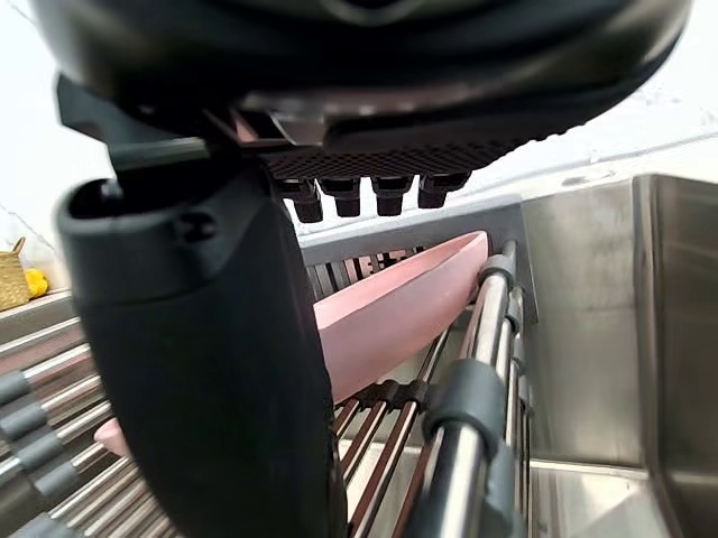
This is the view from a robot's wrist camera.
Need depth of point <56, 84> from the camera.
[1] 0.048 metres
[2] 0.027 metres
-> [1]
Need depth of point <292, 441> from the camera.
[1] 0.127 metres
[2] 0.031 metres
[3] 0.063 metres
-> [3]
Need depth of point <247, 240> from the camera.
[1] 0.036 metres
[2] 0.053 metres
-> [2]
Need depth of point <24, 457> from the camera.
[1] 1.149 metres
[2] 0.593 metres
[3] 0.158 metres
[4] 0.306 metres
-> [3]
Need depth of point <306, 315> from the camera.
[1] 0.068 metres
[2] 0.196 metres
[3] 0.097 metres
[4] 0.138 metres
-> [1]
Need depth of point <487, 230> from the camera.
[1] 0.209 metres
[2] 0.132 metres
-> [1]
